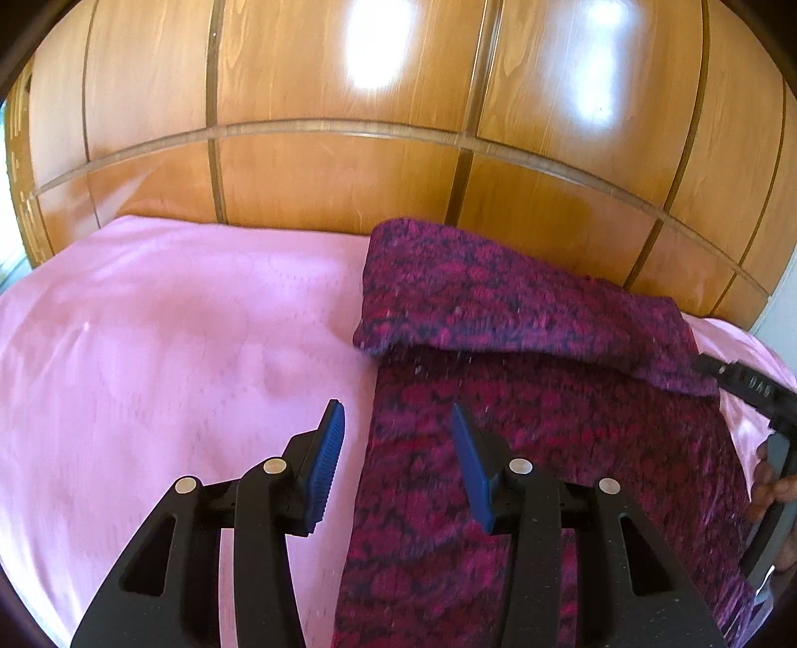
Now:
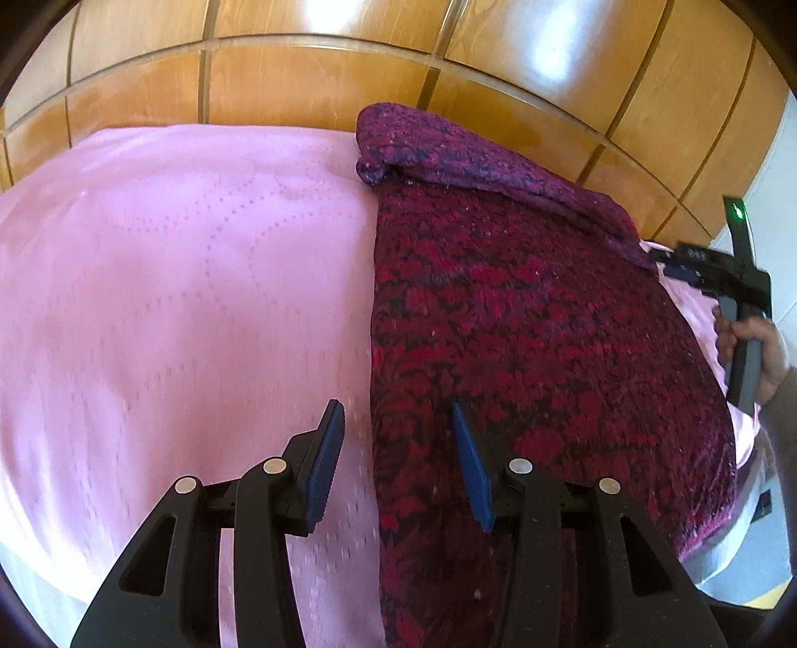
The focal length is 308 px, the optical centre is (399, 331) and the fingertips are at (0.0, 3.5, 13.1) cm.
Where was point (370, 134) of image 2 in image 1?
[373, 283]
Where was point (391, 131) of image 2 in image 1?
[398, 277]
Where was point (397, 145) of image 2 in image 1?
[396, 319]
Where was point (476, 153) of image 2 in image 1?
[504, 312]
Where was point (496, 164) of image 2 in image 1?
[530, 327]
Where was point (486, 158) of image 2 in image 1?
[517, 318]
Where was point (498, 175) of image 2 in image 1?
[532, 345]
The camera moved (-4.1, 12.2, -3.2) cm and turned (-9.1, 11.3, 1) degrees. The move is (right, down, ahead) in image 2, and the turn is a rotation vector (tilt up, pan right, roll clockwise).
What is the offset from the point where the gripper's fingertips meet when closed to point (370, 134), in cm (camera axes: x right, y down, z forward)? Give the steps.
Same point in image 1: (373, 283)
Lens distortion: too large to triangulate
Estimated depth ≈ 26.3 cm
Right of the camera ≈ -2.9 cm
Down from the camera ≈ -19.8 cm
Offset = (right, down, depth) - fingertips = (-2.9, -19.8, 26.3) - (0.0, 3.5, 13.1) = (-2.9, -23.3, 13.2) cm
Is that point where the fingertips would close? no
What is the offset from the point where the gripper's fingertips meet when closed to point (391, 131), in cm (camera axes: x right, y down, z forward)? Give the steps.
Same point in image 1: (398, 277)
Lens distortion: too large to triangulate
Estimated depth ≈ 25.7 cm
Right of the camera ≈ -0.8 cm
Down from the camera ≈ -19.7 cm
Offset = (right, down, depth) - fingertips = (-0.8, -19.7, 25.7) - (0.0, 3.5, 13.1) = (-0.8, -23.2, 12.6) cm
Is that point where the fingertips would close? no
